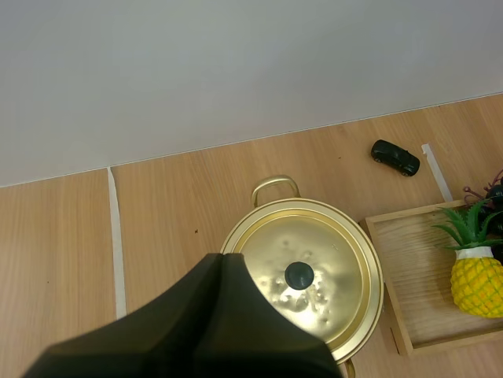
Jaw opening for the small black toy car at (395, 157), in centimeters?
roughly 2.9 centimeters
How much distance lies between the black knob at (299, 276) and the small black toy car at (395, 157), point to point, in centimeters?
approx 22.8 centimeters
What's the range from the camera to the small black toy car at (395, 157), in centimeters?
41.3 centimeters.
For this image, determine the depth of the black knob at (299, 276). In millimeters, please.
Around 292 millimeters.
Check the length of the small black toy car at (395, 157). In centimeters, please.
6.9 centimeters, roughly.
